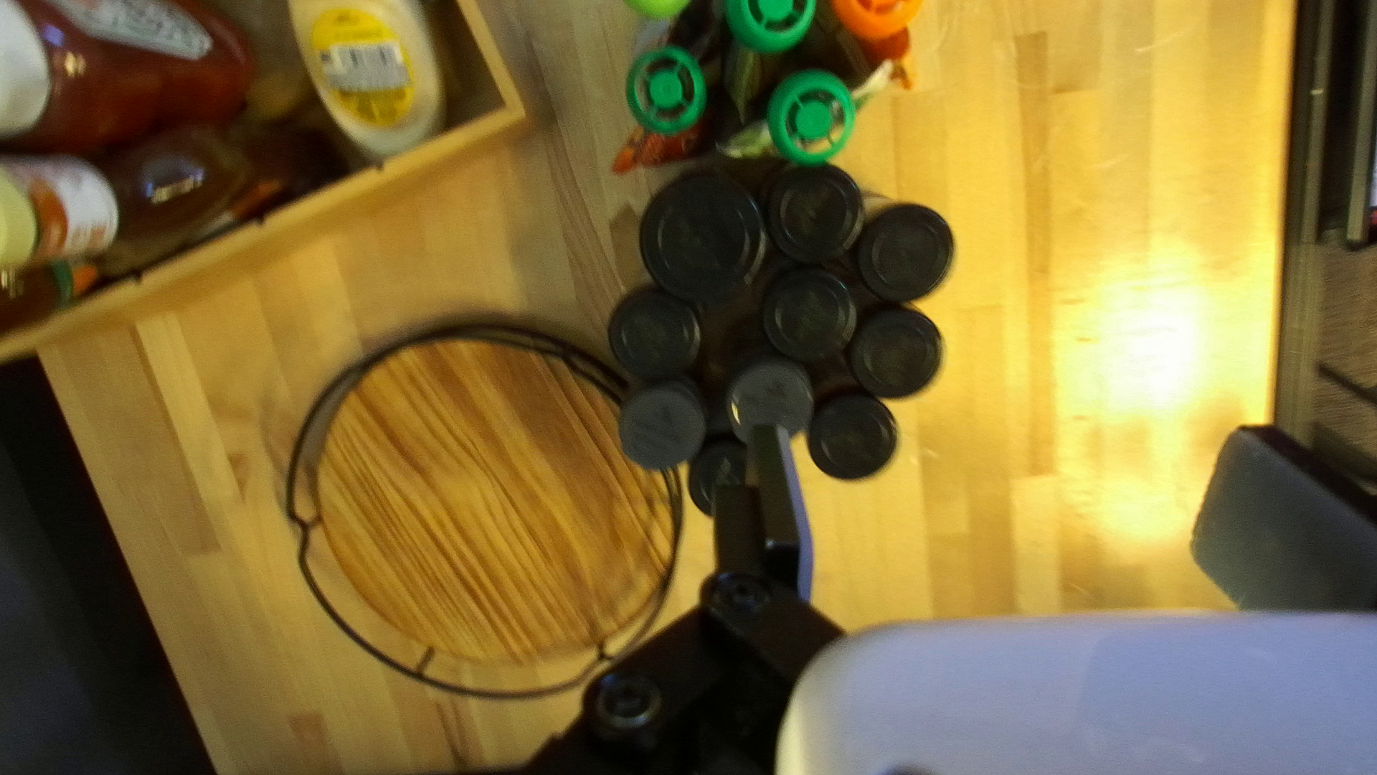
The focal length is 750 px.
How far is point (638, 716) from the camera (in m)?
0.092
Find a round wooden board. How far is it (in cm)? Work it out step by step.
Position in the image: (499, 523)
Opposite edges: (394, 354), (582, 650)
Size in pixels = sqrt((582 - 394)^2 + (650 - 354)^2) = 351 px
Physical size ≈ 22.7 cm
Depth = focal length * physical size / size in pixels = 750 * 22.7 / 351 = 48.5 cm
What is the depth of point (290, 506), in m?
0.467
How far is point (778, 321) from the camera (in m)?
0.348
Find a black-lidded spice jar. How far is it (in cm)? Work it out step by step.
Position in the image: (896, 345)
Opposite edges: (876, 396), (916, 310)
Size in pixels = sqrt((916 - 876)^2 + (396 - 310)^2) = 95 px
Physical size ≈ 4.4 cm
Depth = focal length * physical size / size in pixels = 750 * 4.4 / 95 = 34.7 cm
